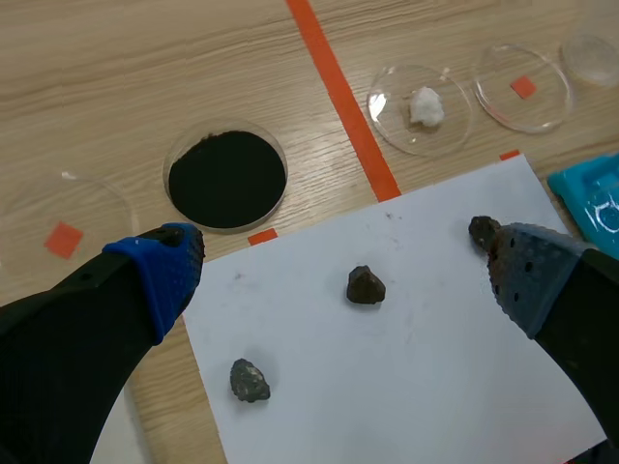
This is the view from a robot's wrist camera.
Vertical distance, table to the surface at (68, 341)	18.6 centimetres.
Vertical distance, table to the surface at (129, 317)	17.0 centimetres.
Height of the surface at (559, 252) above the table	18.6 centimetres.
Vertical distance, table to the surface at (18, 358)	19.5 centimetres.
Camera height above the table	26.1 centimetres.
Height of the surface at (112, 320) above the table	17.6 centimetres.
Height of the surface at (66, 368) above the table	18.5 centimetres.
